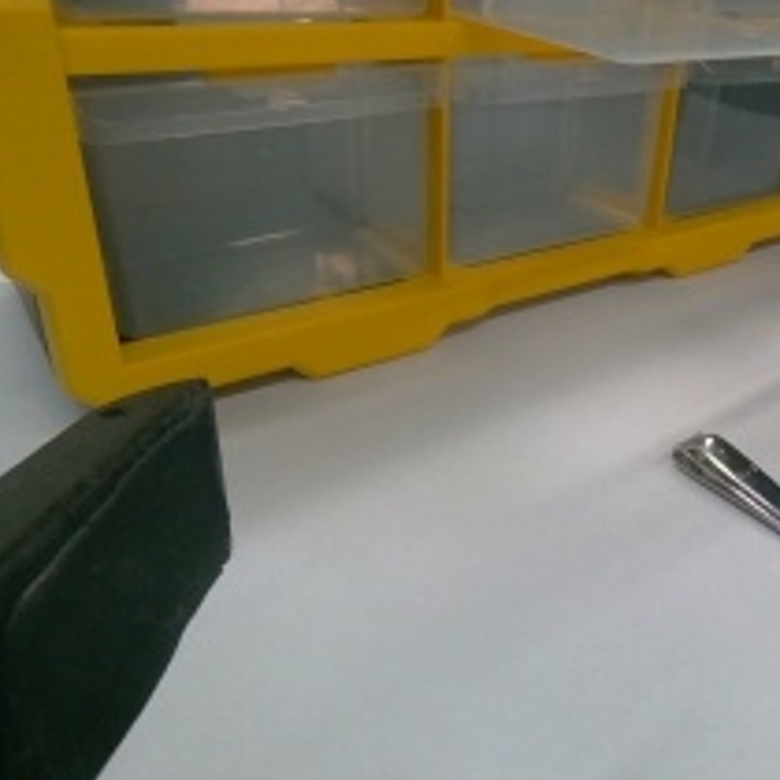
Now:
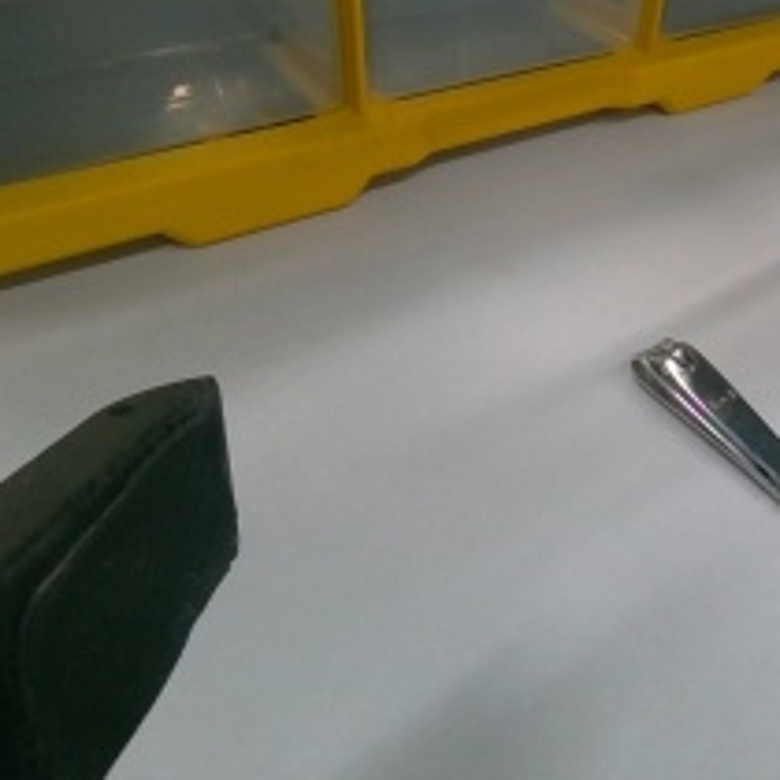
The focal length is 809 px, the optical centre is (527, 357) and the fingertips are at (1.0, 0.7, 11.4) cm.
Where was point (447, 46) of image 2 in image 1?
[496, 228]
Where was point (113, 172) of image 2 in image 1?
[256, 321]
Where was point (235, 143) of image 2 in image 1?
[344, 300]
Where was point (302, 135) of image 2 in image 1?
[395, 293]
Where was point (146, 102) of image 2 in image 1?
[275, 271]
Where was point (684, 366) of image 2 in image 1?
[715, 450]
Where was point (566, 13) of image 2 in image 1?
[586, 202]
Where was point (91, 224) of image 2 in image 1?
[241, 360]
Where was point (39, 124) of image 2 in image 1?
[202, 286]
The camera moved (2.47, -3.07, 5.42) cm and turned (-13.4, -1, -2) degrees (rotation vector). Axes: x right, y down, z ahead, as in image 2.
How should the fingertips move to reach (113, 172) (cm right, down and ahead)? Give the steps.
Match in image 1: (256, 321)
Lens distortion: small
With the camera's turn undone = (256, 321) rotated by (13.4, 1, 2) degrees = (266, 117)
Parallax in x = 266 - 113 = 153 px
Pixels from centre = 266 - 527 = -261 px
Depth = (focal length · move right - pixels from centre · move ahead) / parallax = (809 · 2.47 - (-261) · 5.42) / 153 = (1998.23 - (-1414.62)) / 153 = 3412.85 / 153 = 22.3 cm
Right of the camera = (x - centre x) · depth / focal length = (113 - 527) · 22.3 / 809 = -11.4 cm
Down from the camera = (y - centre y) · depth / focal length = (172 - 357) · 22.3 / 809 = -5.1 cm
From the fingertips = (right, down, depth) - fingertips = (-11.4, -5.1, 22.3) - (1.0, 0.7, 11.4) = (-12.4, -5.8, 10.9) cm
Between the fingers? no
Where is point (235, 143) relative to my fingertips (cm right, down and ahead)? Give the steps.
Match in image 1: (344, 300)
Lens distortion: small
With the camera's turn undone = (344, 300) rotated by (13.4, 1, 2) degrees = (356, 97)
Parallax in x = 356 - 235 = 121 px
Pixels from centre = 356 - 527 = -171 px
Depth = (focal length · move right - pixels from centre · move ahead) / parallax = (809 · 2.47 - (-171) · 5.42) / 121 = (1998.23 - (-926.82)) / 121 = 2925.05 / 121 = 24.2 cm
Right of the camera = (x - centre x) · depth / focal length = (235 - 527) · 24.2 / 809 = -8.7 cm
Down from the camera = (y - centre y) · depth / focal length = (143 - 357) · 24.2 / 809 = -6.4 cm
From the fingertips = (right, down, depth) - fingertips = (-8.7, -6.4, 24.2) - (1.0, 0.7, 11.4) = (-9.7, -7.1, 12.8) cm
Between the fingers? no
